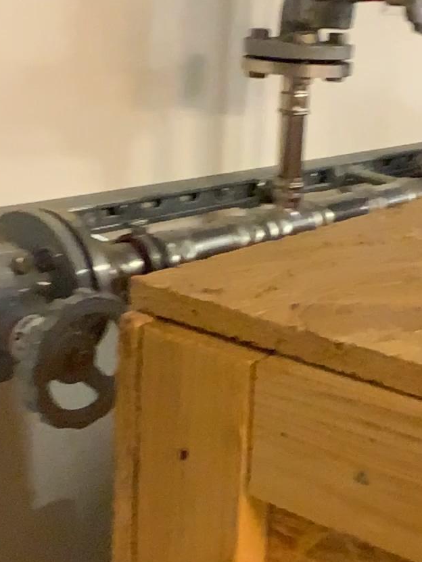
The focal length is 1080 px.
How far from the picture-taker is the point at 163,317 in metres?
0.46

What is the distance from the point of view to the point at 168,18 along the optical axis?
143 centimetres

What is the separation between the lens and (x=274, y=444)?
43cm

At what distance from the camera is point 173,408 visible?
459 millimetres

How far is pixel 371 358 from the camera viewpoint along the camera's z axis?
0.40 meters

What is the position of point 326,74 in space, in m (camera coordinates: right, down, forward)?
(0.15, -0.27, 1.44)

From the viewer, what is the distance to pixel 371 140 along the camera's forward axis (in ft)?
6.07

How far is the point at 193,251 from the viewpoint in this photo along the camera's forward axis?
1312mm

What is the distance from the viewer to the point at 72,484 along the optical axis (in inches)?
58.6

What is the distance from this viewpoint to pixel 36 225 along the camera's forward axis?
1.11m
